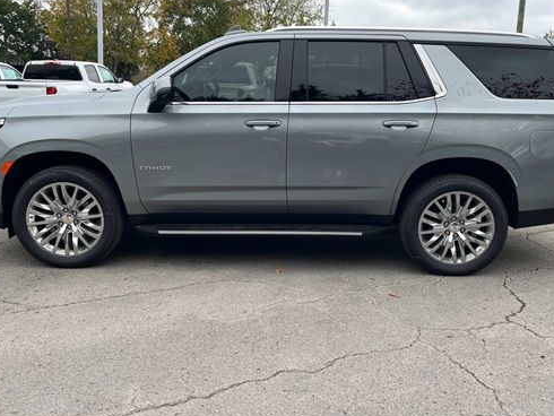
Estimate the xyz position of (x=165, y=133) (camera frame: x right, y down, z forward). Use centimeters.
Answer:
(-89, -59, 432)

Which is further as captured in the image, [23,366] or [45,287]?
[45,287]

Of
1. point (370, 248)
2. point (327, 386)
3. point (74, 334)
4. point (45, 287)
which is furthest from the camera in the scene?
point (370, 248)

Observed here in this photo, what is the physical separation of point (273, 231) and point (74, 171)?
169 centimetres

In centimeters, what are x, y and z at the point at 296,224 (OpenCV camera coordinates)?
(17, 14, 454)

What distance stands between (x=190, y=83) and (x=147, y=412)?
2626 mm

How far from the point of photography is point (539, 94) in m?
4.32

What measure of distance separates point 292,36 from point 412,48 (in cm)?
99

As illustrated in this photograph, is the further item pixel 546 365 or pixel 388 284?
pixel 388 284

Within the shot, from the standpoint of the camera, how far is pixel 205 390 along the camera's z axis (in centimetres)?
285

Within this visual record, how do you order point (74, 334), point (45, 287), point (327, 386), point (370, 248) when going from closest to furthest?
point (327, 386), point (74, 334), point (45, 287), point (370, 248)

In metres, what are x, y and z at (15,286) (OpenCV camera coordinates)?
(-2.01, 0.60, 4.26)

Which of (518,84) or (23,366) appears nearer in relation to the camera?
(23,366)

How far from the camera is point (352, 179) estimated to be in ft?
14.2

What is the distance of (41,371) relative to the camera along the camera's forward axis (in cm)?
304

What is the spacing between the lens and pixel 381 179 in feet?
14.2

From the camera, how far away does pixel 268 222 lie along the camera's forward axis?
4.55 metres

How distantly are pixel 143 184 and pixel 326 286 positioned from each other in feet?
5.53

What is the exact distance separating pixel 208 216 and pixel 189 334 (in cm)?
129

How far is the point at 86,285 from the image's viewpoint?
428cm

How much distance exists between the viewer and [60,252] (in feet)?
15.0

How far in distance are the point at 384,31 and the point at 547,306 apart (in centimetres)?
250

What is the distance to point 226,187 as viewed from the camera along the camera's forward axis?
173 inches
